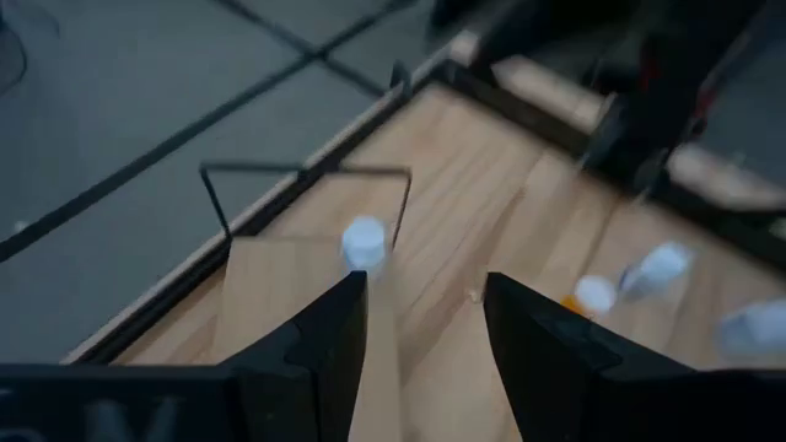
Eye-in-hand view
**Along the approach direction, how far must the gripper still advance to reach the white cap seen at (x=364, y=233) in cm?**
28.2

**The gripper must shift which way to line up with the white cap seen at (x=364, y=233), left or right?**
left

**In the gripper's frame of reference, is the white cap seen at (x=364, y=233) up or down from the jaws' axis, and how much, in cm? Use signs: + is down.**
9.2

